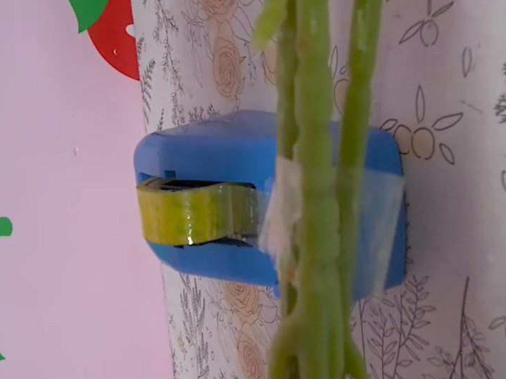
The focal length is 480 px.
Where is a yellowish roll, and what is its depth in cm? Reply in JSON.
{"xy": [198, 203], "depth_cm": 16.2}
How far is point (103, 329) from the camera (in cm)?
32.8
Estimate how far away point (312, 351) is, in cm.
8.0
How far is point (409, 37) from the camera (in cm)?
14.1
